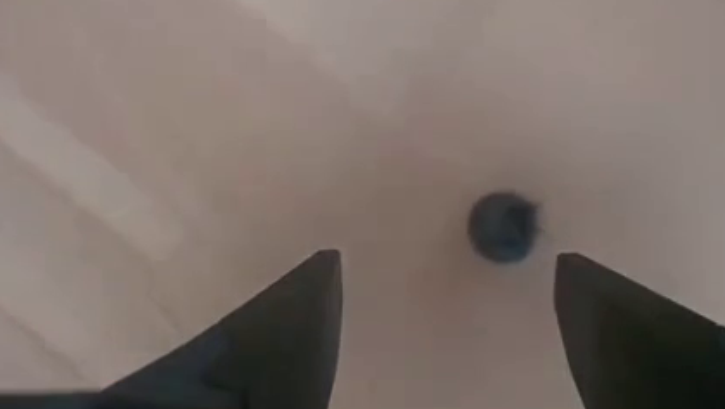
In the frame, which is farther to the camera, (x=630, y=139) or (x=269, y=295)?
(x=630, y=139)

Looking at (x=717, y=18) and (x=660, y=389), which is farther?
(x=717, y=18)

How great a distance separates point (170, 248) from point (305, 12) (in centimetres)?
6.2

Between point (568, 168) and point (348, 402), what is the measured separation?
0.07 meters

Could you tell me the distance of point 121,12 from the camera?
129 millimetres

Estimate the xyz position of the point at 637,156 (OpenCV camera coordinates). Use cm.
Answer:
(5.8, -1.0, 11.4)

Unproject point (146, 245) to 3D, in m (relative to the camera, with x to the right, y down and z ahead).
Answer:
(-0.050, 0.009, 0.134)

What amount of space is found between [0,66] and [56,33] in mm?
16

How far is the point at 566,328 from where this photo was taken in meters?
0.10

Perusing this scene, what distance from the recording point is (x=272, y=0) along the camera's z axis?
0.404 feet

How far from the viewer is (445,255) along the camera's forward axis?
123 mm

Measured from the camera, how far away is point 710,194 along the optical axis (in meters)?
0.11

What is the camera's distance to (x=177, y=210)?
0.432ft

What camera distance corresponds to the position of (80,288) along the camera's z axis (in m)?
0.14

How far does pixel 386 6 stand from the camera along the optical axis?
0.12m

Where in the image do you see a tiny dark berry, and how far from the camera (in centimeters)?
[504, 227], 12.0 centimeters

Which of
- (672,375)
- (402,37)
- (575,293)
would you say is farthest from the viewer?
(402,37)

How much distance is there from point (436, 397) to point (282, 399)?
0.07 metres
